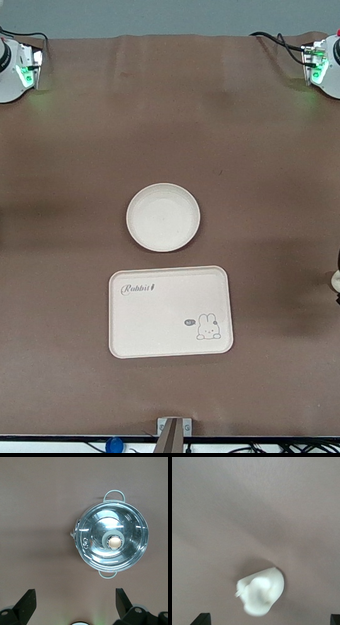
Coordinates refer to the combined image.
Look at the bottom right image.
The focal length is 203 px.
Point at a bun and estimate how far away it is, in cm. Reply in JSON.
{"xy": [261, 589], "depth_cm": 23.2}
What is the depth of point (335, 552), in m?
0.247
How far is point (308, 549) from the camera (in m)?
0.249
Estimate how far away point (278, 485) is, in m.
0.233
